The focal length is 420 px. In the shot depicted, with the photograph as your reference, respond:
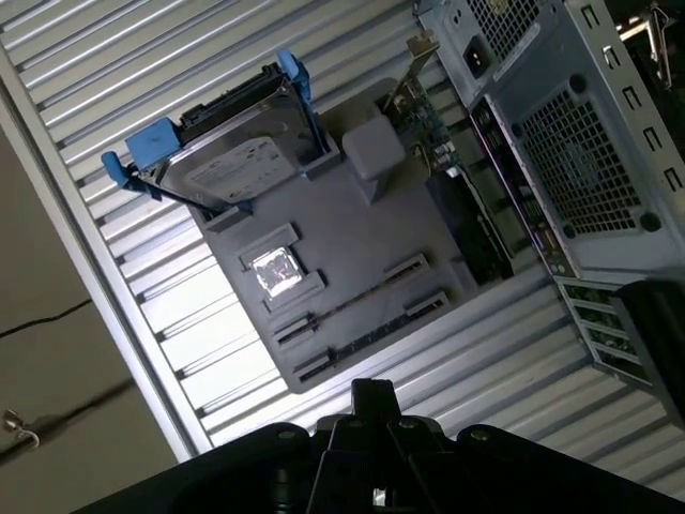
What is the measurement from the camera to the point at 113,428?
3.899ft

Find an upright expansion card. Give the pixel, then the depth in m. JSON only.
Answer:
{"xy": [423, 119], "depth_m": 0.311}

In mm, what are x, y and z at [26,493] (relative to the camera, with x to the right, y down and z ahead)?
(-912, 666, 1206)

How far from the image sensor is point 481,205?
0.29 meters

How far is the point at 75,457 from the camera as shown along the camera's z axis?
3.920 feet

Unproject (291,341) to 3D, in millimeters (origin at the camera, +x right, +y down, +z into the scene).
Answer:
(-45, 69, 366)

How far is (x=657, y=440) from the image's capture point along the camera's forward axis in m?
0.37

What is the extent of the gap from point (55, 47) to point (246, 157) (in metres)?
0.26

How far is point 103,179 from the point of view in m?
0.38

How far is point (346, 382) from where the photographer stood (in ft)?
1.24

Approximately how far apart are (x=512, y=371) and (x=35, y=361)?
1.32m

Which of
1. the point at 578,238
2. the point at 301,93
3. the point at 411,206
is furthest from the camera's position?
the point at 411,206

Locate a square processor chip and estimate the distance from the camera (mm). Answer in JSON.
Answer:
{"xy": [275, 269], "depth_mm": 362}

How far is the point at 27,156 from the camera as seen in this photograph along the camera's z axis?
15.11 inches

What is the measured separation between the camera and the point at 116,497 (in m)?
0.08

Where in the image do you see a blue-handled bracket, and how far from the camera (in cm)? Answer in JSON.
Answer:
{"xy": [155, 142], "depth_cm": 22.2}

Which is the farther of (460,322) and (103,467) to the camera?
(103,467)

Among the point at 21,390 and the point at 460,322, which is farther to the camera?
the point at 21,390

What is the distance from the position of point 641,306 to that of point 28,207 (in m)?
1.41

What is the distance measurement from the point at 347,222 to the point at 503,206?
13.9 cm
